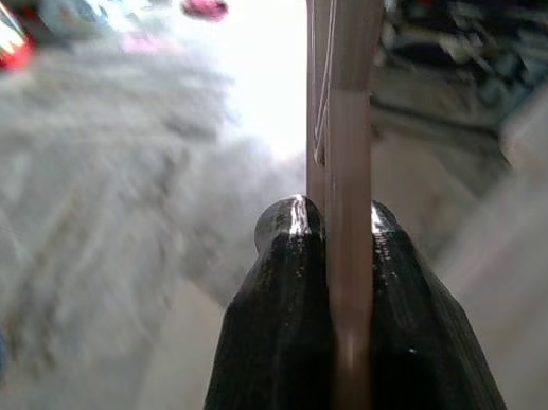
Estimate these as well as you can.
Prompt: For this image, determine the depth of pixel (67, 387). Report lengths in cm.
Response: I'd say 77.6 centimeters.

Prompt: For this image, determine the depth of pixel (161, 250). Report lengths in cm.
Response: I'd say 98.0 centimeters.

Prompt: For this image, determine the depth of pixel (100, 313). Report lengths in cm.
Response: I'd say 86.5 centimeters.

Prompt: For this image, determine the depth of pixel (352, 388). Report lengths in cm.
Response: I'd say 5.9 centimeters.

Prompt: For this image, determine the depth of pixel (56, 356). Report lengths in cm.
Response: I'd say 80.7 centimeters.

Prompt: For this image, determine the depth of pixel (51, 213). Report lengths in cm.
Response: I'd say 102.5 centimeters.

